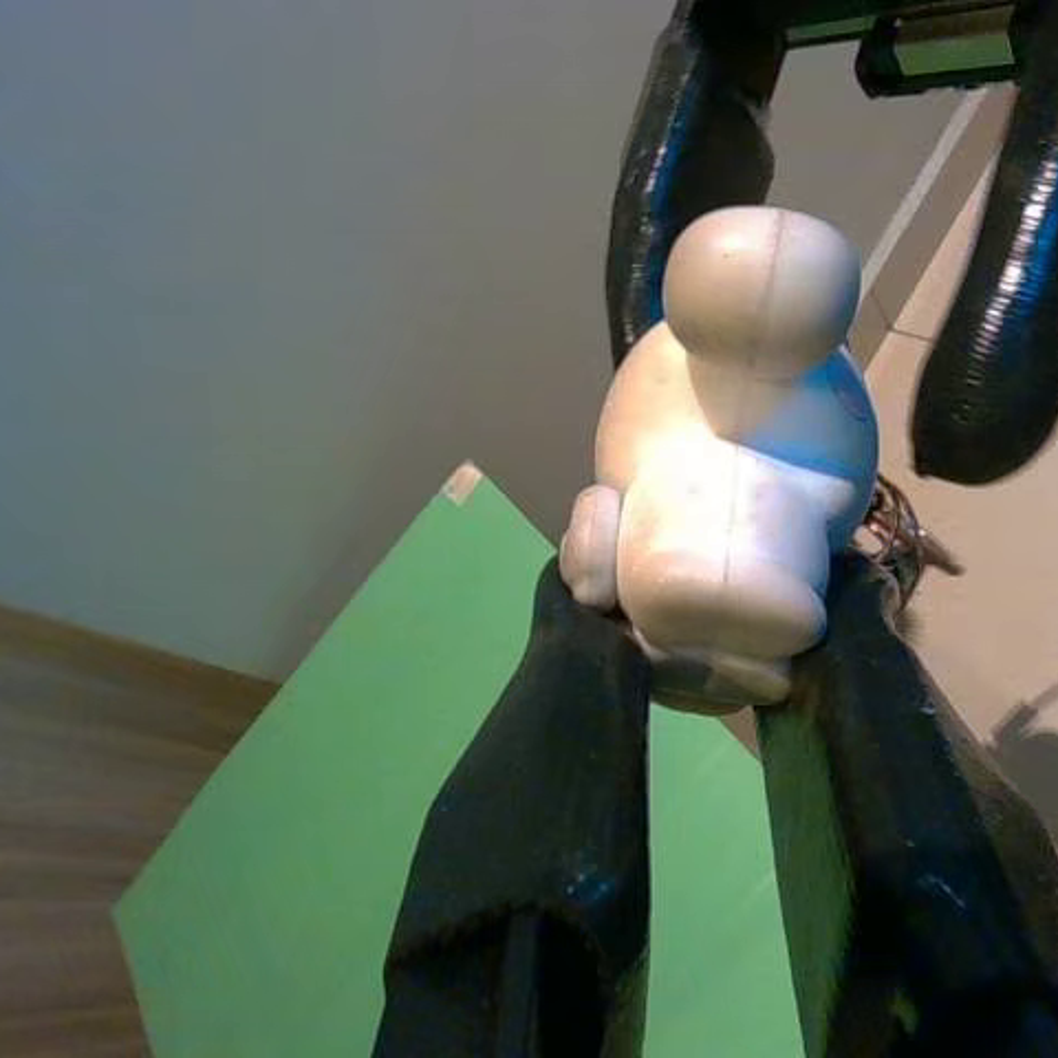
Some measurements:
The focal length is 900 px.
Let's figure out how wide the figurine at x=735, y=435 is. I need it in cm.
Approximately 2.7 centimetres

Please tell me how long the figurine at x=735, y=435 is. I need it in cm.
Approximately 4.4 centimetres

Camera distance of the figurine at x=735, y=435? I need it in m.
Approximately 0.079 metres

